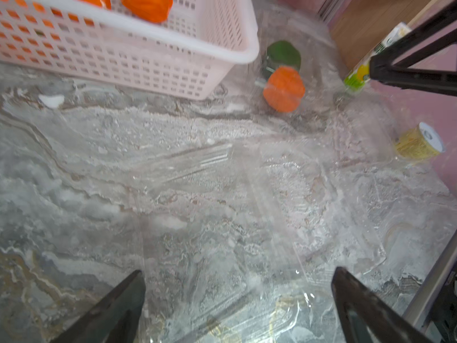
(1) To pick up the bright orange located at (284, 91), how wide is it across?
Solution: It measures about 6.1 centimeters.
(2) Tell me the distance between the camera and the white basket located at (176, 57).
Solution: 19.6 centimeters from the camera.
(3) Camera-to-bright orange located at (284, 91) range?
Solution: Looks like 30.3 centimeters.
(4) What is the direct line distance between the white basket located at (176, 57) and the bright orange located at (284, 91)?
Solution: 17.2 centimeters
